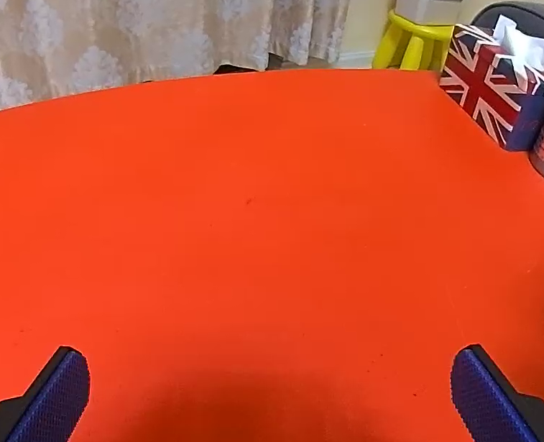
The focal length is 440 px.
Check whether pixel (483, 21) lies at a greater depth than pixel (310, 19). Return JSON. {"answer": false}
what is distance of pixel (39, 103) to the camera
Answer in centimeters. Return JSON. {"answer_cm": 46.5}
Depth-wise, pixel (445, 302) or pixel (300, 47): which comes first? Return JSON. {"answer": "pixel (445, 302)"}
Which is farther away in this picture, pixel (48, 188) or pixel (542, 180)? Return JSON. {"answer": "pixel (542, 180)"}
